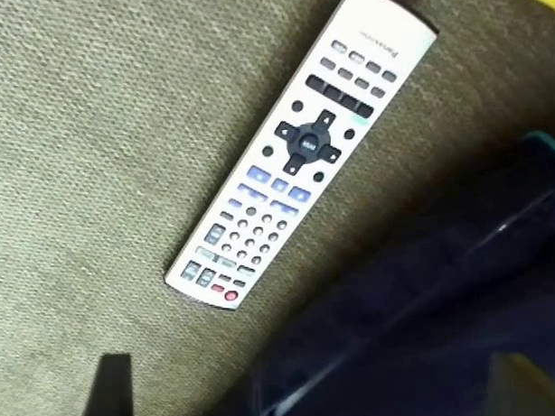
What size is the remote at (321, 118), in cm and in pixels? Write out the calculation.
Real size ≈ 19.2 cm
Edges: (200, 300), (398, 4)
Size in the image = √((398 - 200)² + (300 - 4)²) = 356 px
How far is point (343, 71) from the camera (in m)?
0.32
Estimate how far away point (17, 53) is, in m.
0.32
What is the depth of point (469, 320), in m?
0.33
